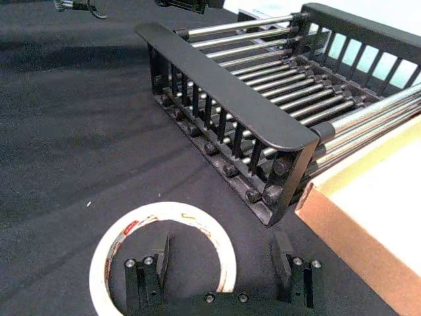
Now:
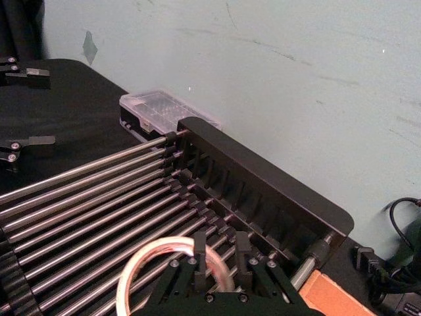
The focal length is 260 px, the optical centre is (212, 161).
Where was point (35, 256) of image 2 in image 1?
hidden
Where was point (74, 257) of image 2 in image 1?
hidden
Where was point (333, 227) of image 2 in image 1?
out of view
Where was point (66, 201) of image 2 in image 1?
[222, 53]
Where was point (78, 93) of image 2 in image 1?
[195, 14]
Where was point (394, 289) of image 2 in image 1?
out of view
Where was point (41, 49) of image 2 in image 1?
out of view
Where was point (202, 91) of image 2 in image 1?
out of view
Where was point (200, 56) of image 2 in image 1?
out of view
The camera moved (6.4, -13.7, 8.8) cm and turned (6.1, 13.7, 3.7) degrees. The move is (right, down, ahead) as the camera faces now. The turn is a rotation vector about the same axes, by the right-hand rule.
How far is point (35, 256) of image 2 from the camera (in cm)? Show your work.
Same point in image 1: hidden, so can't triangulate
Depth by eye ≈ 23.0 cm
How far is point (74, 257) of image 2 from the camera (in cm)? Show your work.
Same point in image 1: hidden, so can't triangulate
Depth by eye ≈ 24.0 cm
